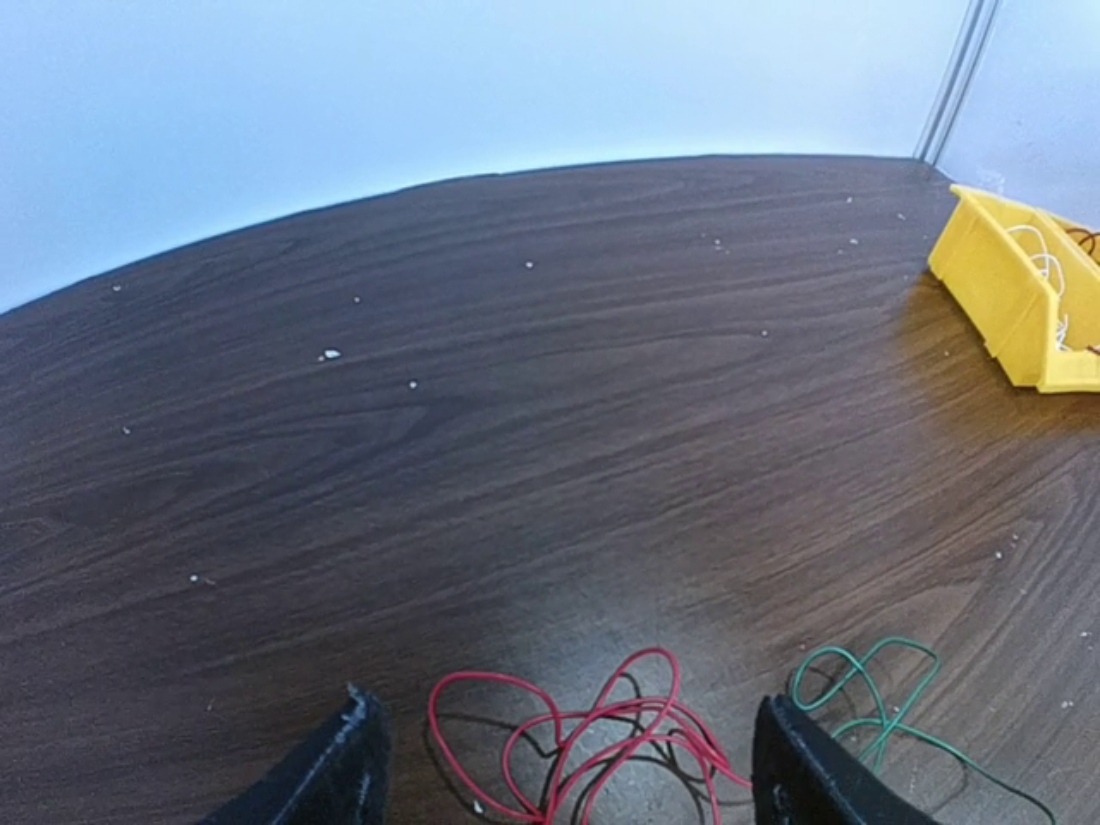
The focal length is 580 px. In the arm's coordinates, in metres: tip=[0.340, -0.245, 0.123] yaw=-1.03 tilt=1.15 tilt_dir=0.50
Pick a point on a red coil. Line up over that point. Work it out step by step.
Red coil: pixel (585, 731)
Spot straight below the gripper: (543, 788)
Gap right in the image ~ 0.014 m
Gap up in the image ~ 0.022 m
Image right, in the arm's axes = (cos(yaw), sin(yaw)) = (cos(-1.03), sin(-1.03)) = (0.515, -0.857)
Image up, in the arm's axes = (-sin(yaw), cos(yaw)) = (0.857, 0.515)
Move = gap right * image right + gap up * image up = 0.014 * (0.515, -0.857) + 0.022 * (0.857, 0.515) = (0.026, -0.001) m
Target = tip + move = (0.340, -0.245) + (0.026, -0.001) = (0.366, -0.246) m
Length of the move = sqrt(0.026**2 + (-0.001)**2) = 0.026 m
Already lined up (within 0.02 m)? 0.026 >= 0.02, so no
